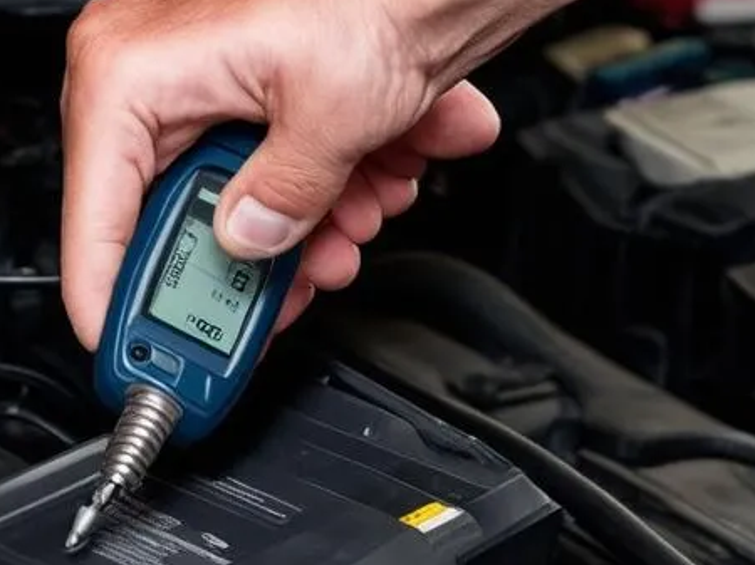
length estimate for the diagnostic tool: 14.4 cm
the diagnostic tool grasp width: 5.1 cm
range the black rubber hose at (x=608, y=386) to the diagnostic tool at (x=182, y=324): 30.8 cm
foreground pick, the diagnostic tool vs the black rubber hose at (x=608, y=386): The diagnostic tool
